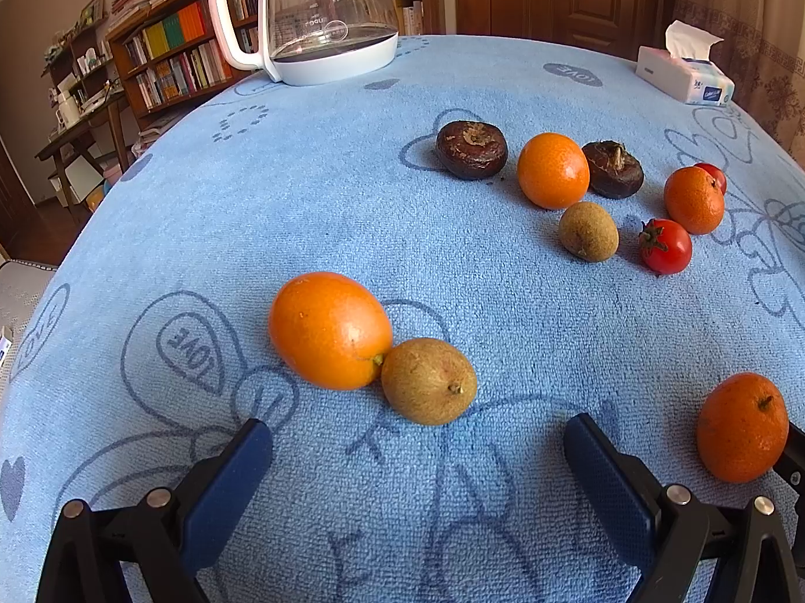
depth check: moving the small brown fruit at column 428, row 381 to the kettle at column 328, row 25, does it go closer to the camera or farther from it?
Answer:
farther
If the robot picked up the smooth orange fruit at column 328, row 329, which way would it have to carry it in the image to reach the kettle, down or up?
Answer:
up
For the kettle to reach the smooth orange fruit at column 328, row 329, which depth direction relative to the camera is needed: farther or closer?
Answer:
closer
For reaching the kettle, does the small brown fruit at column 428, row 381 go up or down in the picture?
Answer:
up
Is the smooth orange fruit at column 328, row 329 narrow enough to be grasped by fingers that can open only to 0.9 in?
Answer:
No.
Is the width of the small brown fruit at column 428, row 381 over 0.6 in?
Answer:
Yes.
